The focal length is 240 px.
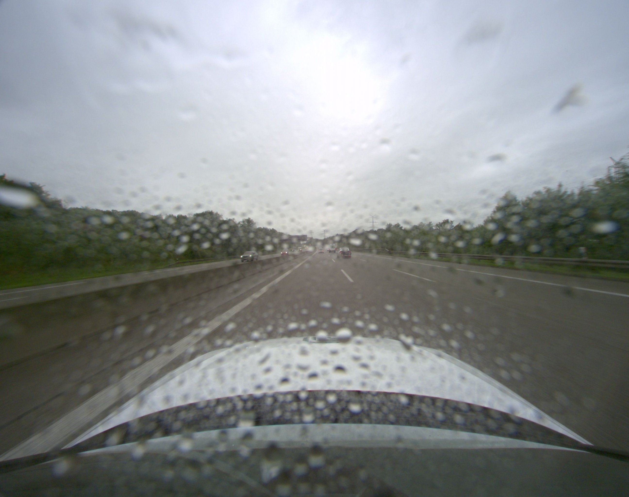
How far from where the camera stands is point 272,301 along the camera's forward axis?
682 cm

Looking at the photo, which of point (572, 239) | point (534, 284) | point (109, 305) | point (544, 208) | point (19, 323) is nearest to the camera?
point (19, 323)

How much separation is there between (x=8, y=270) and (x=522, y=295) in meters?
34.8

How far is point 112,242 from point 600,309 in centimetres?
4773

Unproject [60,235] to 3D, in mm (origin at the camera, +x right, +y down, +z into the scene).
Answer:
(-28552, -1293, 25958)

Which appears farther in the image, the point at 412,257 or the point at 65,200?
the point at 65,200

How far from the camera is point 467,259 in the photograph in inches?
823

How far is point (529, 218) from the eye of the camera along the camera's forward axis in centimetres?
1957

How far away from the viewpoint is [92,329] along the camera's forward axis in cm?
443

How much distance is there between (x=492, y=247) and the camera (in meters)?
23.0

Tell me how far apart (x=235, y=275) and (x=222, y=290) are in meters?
2.60

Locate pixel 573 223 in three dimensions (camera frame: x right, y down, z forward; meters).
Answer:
(18.18, -1.68, 16.83)

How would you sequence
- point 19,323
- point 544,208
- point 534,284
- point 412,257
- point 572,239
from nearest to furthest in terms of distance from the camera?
1. point 19,323
2. point 534,284
3. point 544,208
4. point 572,239
5. point 412,257

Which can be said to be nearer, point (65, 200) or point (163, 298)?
point (163, 298)

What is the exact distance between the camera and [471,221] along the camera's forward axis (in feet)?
111

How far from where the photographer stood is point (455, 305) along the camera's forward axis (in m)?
5.92

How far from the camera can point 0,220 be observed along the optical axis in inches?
941

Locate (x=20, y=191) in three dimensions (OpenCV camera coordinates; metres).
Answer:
(-38.26, -7.09, 30.19)

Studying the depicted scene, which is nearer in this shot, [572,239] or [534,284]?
[534,284]

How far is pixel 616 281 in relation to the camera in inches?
360

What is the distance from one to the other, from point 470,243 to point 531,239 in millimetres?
9565

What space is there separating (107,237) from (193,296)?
38.8 meters

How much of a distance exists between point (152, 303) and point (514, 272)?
16.1 metres
